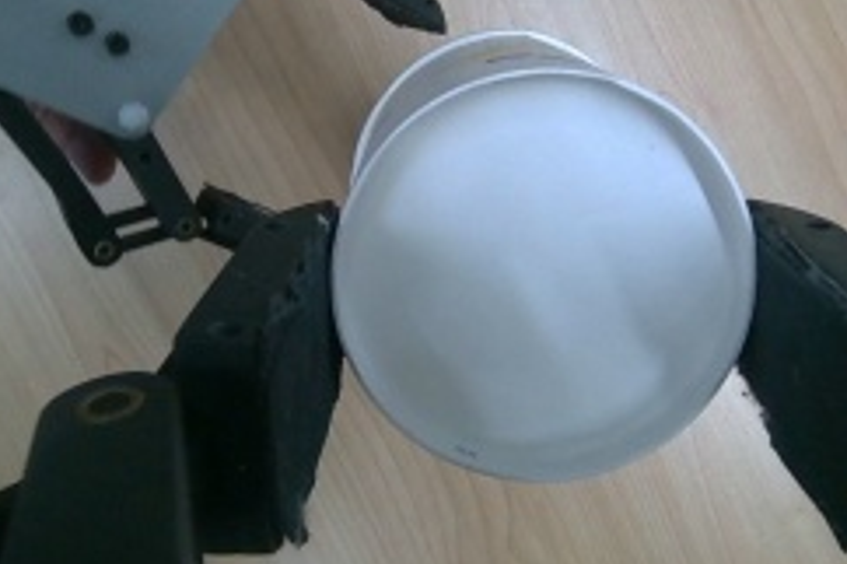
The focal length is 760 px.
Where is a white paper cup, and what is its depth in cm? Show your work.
Location: (547, 243)
Edges: (356, 177), (732, 365)
Apparent size = √((732 − 356)² + (365 − 177)²) = 420 px
True size ≈ 5.1 cm
Distance from the camera = focal length × true size / apparent size = 760 × 5.1 / 420 = 9.2 cm
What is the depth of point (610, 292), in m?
0.093
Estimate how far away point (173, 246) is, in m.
0.346
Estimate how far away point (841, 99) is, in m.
0.358
